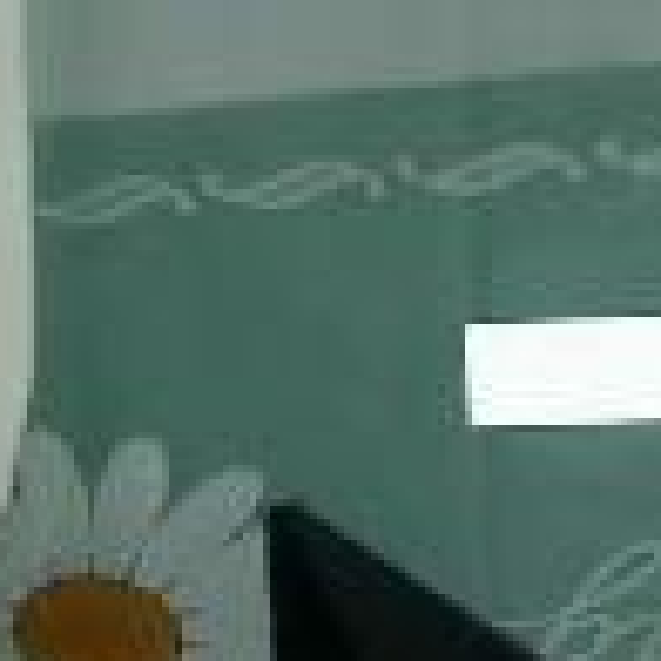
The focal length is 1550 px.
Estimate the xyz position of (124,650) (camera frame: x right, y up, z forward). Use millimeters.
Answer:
(-52, -81, 394)

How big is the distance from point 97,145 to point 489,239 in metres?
0.084

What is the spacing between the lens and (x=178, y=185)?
0.319 meters

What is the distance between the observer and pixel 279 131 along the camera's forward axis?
0.313 metres

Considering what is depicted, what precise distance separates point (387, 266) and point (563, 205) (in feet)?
0.123

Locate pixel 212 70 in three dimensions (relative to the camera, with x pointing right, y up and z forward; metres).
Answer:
(-0.023, 0.051, 0.304)

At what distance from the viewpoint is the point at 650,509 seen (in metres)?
0.373

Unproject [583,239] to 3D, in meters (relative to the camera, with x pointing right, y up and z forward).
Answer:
(0.051, 0.019, 0.332)

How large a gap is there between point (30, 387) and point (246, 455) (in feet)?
0.171

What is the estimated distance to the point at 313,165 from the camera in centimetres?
31.8

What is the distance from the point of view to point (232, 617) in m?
0.390

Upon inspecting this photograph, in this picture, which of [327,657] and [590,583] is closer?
[327,657]

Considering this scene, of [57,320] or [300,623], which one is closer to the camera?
[300,623]

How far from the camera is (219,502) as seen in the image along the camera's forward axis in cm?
36.8

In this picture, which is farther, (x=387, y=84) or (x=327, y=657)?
(x=387, y=84)

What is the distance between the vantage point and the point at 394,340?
1.130ft

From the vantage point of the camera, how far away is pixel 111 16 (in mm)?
296

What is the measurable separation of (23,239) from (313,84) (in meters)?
0.069

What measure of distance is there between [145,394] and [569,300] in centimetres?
9.4

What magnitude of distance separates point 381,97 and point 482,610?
0.141 meters

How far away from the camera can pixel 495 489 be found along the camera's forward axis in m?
0.370
